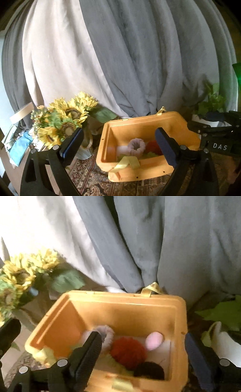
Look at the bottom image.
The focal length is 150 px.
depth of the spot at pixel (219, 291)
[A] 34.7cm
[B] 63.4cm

A

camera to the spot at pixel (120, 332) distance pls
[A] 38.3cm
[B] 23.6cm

A

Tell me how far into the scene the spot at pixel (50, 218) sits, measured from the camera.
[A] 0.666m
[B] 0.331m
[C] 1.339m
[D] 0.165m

B

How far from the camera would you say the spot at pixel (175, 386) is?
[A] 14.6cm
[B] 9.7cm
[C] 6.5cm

A

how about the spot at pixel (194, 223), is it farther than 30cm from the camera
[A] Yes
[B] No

B

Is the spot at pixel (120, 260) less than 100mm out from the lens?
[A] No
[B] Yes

A

